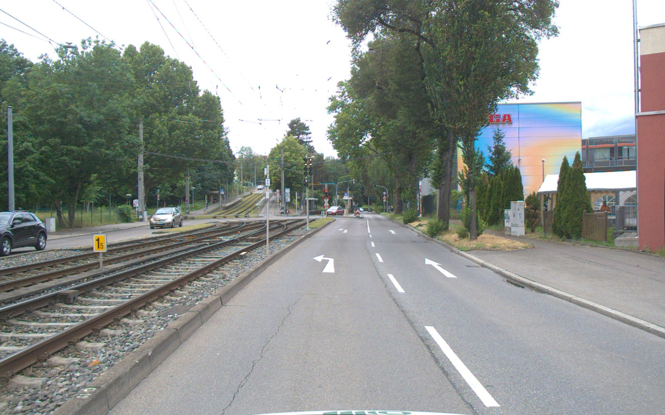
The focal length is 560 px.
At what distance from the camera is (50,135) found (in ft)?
129

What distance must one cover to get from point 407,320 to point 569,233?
16.4 m

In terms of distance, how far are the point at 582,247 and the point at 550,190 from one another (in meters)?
11.7

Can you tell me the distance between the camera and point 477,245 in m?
20.5

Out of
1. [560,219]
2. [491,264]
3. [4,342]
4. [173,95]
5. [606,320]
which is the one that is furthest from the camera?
[173,95]

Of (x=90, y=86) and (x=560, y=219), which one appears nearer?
(x=560, y=219)

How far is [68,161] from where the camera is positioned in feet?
128

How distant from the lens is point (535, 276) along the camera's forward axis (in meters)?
13.0

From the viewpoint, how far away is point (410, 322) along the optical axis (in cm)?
777

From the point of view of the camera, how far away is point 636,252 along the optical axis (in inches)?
651

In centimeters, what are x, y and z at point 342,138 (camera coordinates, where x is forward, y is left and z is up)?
(6845, -53, 762)

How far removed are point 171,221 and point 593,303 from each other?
1512 inches

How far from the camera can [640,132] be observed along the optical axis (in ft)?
54.5

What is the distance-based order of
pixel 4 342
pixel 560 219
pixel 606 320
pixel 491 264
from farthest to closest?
pixel 560 219 → pixel 491 264 → pixel 606 320 → pixel 4 342

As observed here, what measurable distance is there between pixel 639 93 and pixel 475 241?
7.40 metres

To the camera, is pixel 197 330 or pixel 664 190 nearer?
pixel 197 330

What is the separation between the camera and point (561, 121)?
64.8 metres

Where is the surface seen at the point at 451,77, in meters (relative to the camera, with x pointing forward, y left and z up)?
(22.45, -4.55, 4.87)

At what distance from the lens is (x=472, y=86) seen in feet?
66.6

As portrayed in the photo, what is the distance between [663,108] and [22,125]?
37.3 meters

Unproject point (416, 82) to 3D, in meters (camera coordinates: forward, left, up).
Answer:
(28.67, -4.05, 5.94)

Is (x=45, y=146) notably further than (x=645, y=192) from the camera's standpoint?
Yes

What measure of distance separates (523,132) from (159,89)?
47405 mm
